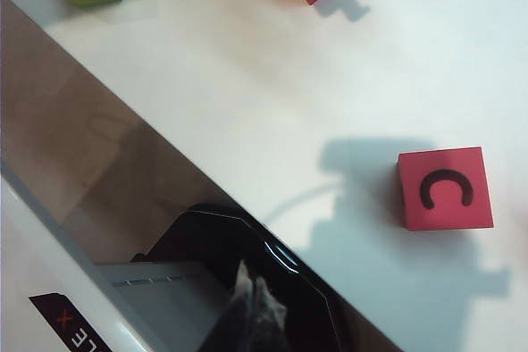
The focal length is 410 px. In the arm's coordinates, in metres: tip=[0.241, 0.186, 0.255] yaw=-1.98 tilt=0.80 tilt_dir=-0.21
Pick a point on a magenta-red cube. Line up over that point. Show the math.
Magenta-red cube: at (443, 181)
Going straight down, the gripper lands at: (343, 252)
Error right in the image ≈ 0.070 m
Error up in the image ≈ 0.048 m
Image right, in the arm's axes = (cos(yaw), sin(yaw)) = (cos(-1.98), sin(-1.98)) = (-0.398, -0.917)
Image up, in the arm's axes = (-sin(yaw), cos(yaw)) = (0.917, -0.398)
Move = error right × image right + error up × image up = 0.070 × (-0.398, -0.917) + 0.048 × (0.917, -0.398) = (0.016, -0.083) m
Goal = tip + move = (0.241, 0.186) + (0.016, -0.083) = (0.257, 0.103) m
Distance to move = √(0.016² + (-0.083)²) = 0.085 m
Lined up before moving (within 0.02 m)? 0.085 ≥ 0.02, so no
